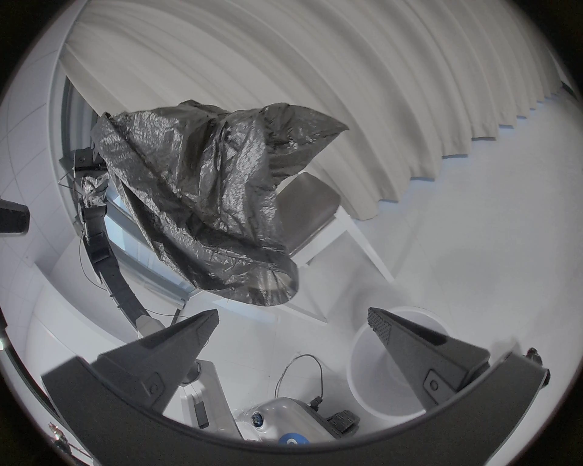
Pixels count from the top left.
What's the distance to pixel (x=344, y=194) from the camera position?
70.5 centimeters.
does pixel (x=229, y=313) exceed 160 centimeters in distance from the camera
No.
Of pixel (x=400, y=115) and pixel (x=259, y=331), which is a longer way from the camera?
Pixel (x=259, y=331).
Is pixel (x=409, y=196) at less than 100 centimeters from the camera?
Yes.
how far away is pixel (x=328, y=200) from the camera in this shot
32.9 centimeters.
